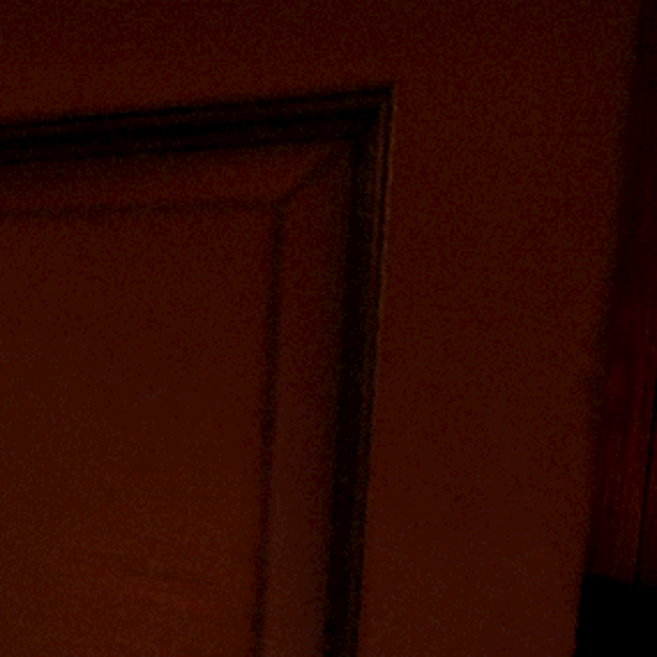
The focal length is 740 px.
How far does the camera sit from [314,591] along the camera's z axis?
0.55 m

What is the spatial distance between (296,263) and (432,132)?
12cm

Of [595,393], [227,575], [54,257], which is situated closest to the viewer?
[595,393]

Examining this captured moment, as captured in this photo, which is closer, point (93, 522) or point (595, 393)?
point (595, 393)

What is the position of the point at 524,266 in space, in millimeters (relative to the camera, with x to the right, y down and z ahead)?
(121, -35, 520)

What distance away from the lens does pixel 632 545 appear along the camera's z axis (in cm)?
114

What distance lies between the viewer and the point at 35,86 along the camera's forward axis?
60cm

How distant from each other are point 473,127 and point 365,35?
98 millimetres

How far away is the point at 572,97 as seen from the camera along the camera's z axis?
52 centimetres

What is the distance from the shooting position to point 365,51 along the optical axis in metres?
0.55

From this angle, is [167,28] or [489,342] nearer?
[489,342]

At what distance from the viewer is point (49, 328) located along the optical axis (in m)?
0.59

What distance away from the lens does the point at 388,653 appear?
52 centimetres

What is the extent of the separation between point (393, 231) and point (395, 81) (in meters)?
0.10

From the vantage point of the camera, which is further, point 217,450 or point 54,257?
point 54,257

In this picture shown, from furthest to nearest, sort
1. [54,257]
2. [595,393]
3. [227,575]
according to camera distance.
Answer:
[54,257], [227,575], [595,393]

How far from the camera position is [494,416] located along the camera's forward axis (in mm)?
517

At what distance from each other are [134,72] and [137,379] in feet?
0.76

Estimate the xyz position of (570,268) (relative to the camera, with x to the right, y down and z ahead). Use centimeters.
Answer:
(15, -3, 51)

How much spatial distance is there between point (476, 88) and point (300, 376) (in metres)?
0.22

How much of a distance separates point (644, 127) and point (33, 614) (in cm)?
104

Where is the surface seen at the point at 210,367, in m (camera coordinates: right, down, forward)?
(-0.09, 0.03, 0.56)

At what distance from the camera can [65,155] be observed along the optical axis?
24.2 inches
